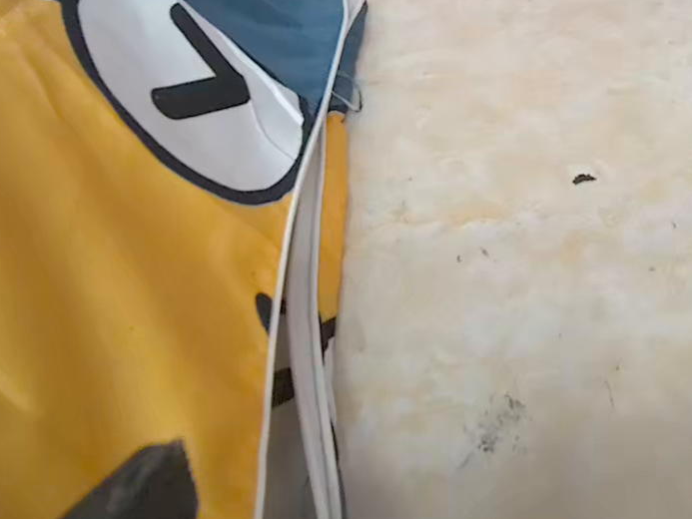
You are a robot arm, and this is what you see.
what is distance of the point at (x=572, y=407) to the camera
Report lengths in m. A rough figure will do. 0.23m
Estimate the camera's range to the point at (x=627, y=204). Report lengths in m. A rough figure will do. 0.29m
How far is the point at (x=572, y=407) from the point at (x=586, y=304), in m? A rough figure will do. 0.04m
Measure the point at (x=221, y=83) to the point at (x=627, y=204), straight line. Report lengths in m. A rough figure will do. 0.18m
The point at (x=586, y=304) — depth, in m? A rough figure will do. 0.26m
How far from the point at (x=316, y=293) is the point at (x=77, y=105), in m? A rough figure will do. 0.10m
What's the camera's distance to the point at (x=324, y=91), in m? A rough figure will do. 0.32m
